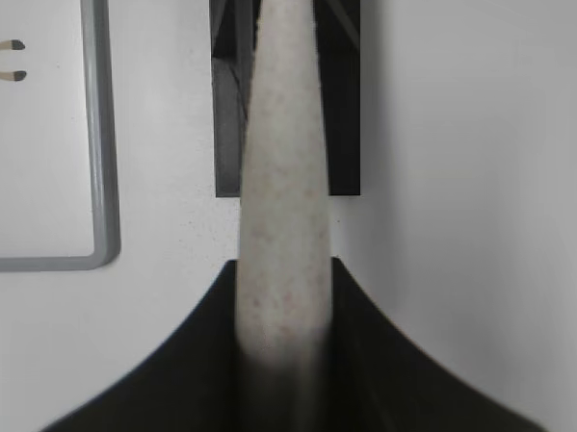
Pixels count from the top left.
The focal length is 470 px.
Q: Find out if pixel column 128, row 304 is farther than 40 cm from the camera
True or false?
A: false
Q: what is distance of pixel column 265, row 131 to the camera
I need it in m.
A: 0.092 m
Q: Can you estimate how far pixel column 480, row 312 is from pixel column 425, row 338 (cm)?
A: 3.3 cm
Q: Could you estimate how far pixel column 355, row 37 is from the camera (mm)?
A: 229 mm
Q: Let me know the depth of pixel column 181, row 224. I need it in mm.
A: 261 mm
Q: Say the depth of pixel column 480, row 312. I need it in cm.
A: 26.3 cm
